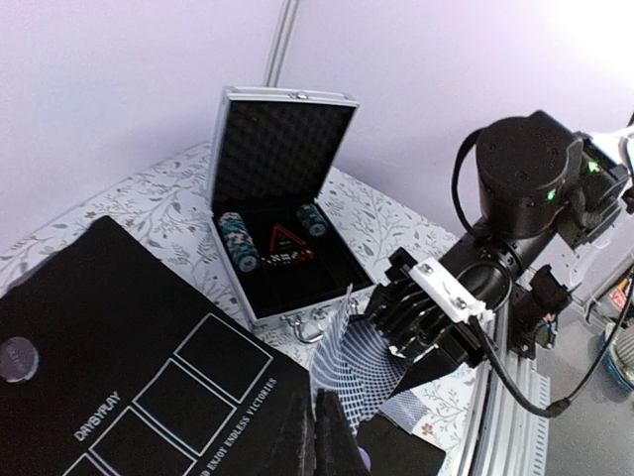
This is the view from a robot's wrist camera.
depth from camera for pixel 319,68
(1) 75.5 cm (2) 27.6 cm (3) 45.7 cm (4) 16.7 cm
(1) 75.5 cm
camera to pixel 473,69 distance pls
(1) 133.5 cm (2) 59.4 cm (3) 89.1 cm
(2) 59.4 cm
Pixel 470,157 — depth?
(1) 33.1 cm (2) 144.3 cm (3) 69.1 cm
(3) 69.1 cm
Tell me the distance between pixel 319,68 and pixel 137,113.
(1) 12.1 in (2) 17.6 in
(2) 17.6 in
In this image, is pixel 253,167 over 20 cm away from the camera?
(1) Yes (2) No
(1) Yes
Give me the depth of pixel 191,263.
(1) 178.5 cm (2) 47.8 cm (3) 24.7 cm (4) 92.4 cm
(2) 47.8 cm
